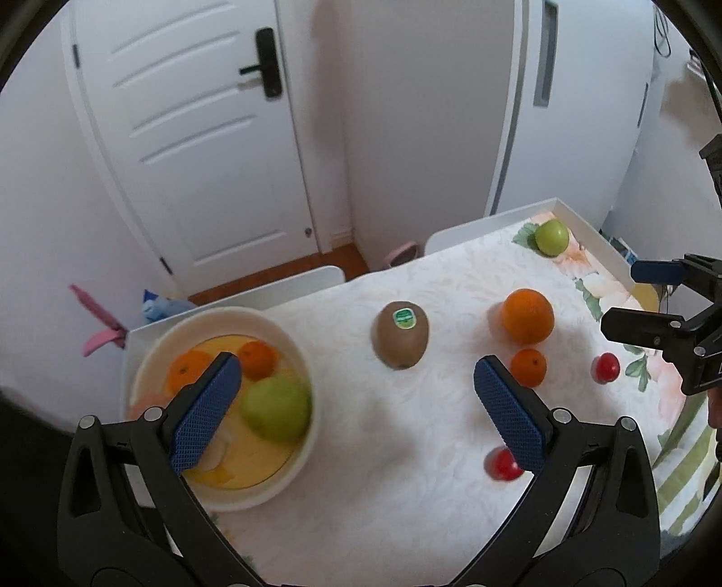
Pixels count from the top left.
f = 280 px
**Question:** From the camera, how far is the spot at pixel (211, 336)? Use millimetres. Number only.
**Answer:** 260

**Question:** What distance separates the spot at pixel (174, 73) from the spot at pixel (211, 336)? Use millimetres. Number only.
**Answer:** 925

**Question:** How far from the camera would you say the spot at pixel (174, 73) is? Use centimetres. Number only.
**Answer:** 57.5

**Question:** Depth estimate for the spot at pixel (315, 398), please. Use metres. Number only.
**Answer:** 0.197

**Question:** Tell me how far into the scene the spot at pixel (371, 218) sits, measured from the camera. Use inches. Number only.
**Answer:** 41.2

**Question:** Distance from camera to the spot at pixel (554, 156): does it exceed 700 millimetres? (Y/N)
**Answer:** N

